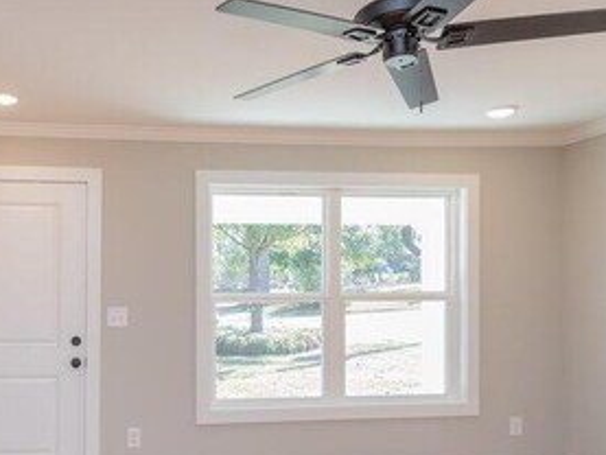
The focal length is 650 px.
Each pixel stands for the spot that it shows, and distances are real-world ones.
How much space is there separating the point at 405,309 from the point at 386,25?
2818 mm

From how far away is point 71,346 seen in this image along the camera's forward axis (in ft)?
12.4

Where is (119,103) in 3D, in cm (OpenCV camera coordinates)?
(-101, -67, 353)

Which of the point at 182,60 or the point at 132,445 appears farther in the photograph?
the point at 132,445

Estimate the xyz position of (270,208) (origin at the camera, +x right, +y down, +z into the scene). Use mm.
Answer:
(-246, -112, 4437)

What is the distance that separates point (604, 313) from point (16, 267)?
143 inches

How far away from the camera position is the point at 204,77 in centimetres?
320

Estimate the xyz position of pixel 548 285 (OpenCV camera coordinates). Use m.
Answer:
(1.58, 0.42, 4.82)

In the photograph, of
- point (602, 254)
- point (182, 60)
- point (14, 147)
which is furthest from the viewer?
point (602, 254)

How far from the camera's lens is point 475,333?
4.62 m

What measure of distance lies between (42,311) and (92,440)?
0.86 m

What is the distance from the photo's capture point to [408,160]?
4.64 meters

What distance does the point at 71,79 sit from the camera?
10.1 feet

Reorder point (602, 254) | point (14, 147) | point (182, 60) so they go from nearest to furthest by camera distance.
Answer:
point (182, 60) → point (14, 147) → point (602, 254)

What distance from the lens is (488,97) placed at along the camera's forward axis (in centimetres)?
390

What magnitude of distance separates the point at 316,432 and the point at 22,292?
208 cm

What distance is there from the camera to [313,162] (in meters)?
4.44

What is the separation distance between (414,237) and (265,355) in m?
1.31

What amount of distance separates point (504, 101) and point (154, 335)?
94.0 inches

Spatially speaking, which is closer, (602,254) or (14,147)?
(14,147)

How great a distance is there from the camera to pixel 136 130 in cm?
403

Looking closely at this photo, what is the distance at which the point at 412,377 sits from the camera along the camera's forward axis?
462cm

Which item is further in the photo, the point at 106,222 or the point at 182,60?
the point at 106,222
